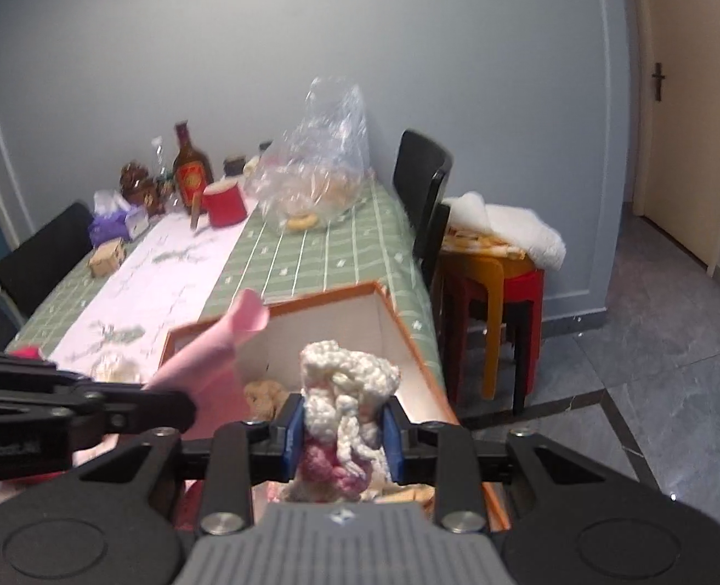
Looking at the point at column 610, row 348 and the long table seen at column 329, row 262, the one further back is the point at column 610, row 348.
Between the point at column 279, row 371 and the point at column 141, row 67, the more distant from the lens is the point at column 141, row 67.
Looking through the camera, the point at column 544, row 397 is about fifty-one inches away.
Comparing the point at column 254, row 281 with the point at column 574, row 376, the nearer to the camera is the point at column 254, row 281.
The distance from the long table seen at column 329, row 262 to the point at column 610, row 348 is fifty-two inches.
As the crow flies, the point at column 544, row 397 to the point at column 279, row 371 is forty-six inches.
